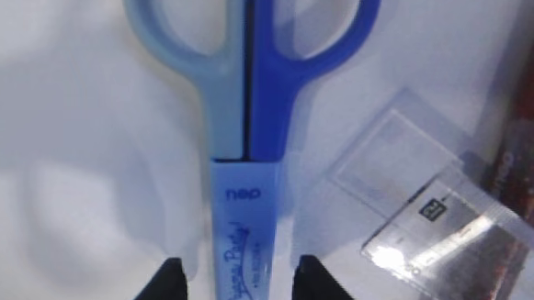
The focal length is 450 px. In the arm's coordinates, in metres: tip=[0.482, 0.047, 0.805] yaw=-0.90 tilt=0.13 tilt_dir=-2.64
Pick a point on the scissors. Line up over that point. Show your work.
Scissors: pixel (244, 175)
Spot straight below the gripper: (237, 265)
Offset right in the image ≈ 0.002 m
Offset up in the image ≈ 0.028 m
Image right, in the arm's axes = (cos(yaw), sin(yaw)) = (cos(-0.90), sin(-0.90)) = (0.622, -0.783)
Image up, in the arm's axes = (-sin(yaw), cos(yaw)) = (0.783, 0.622)
Move = offset right * image right + offset up * image up = 0.002 * (0.622, -0.783) + 0.028 * (0.783, 0.622) = (0.023, 0.016) m
New position = tip + move = (0.482, 0.047) + (0.023, 0.016) = (0.505, 0.063) m
Length of the move = sqrt(0.023^2 + 0.016^2) = 0.028 m
Already lined up (within 0.02 m)? 0.028 >= 0.02, so no
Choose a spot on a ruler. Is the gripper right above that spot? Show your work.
Ruler: pixel (447, 238)
Spot straight below the gripper: (237, 265)
Offset right in the image ≈ 0.051 m
Offset up in the image ≈ 0.016 m
Image right, in the arm's axes = (cos(yaw), sin(yaw)) = (cos(-0.90), sin(-0.90)) = (0.622, -0.783)
Image up, in the arm's axes = (-sin(yaw), cos(yaw)) = (0.783, 0.622)
Move = offset right * image right + offset up * image up = 0.051 * (0.622, -0.783) + 0.016 * (0.783, 0.622) = (0.044, -0.030) m
New position = tip + move = (0.482, 0.047) + (0.044, -0.030) = (0.526, 0.017) m
Length of the move = sqrt(0.044^2 + (-0.030)^2) = 0.053 m
Lined up (within 0.02 m)? 0.053 >= 0.02, so no
